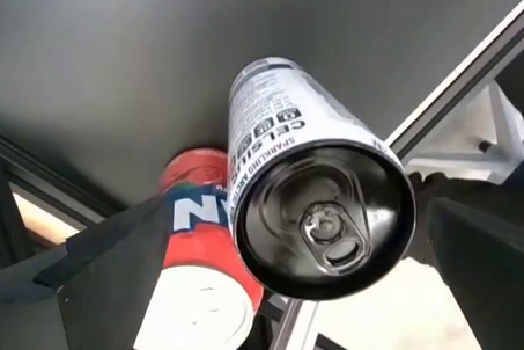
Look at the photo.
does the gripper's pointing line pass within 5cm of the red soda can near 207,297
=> no
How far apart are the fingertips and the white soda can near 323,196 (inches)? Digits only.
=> 0.4
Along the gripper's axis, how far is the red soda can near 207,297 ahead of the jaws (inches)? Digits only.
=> 1.3
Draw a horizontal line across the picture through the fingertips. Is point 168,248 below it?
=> yes
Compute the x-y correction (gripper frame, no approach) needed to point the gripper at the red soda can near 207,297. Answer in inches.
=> left by 1.3, down by 2.3
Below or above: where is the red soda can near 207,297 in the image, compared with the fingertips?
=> below
